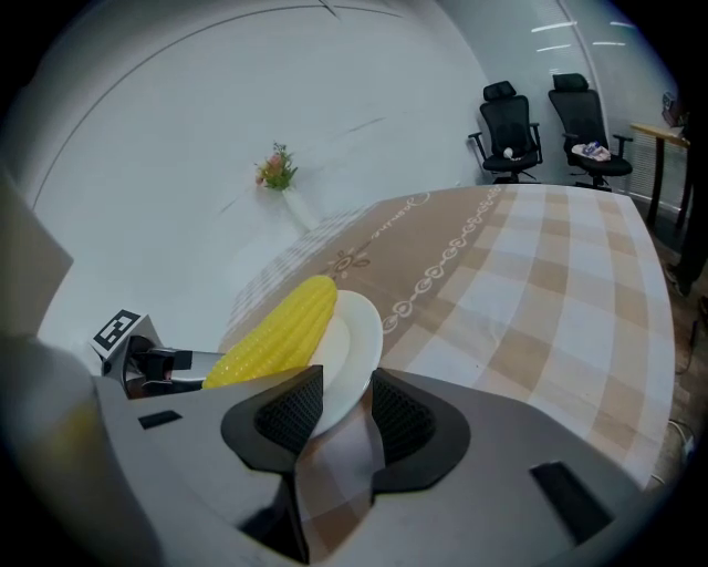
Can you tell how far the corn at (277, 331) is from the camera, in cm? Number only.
13.5
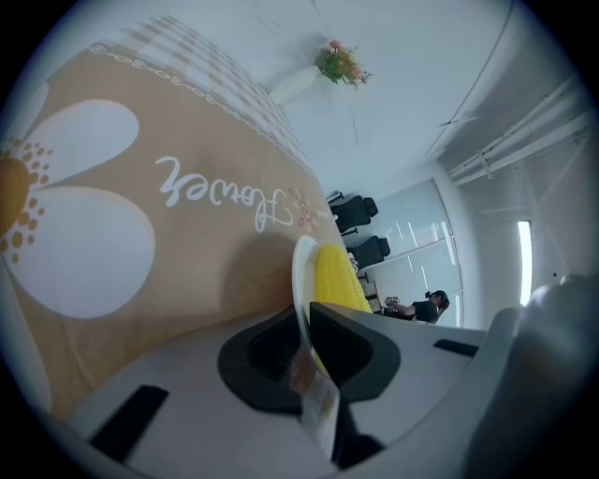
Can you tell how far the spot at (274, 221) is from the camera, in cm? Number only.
16.3
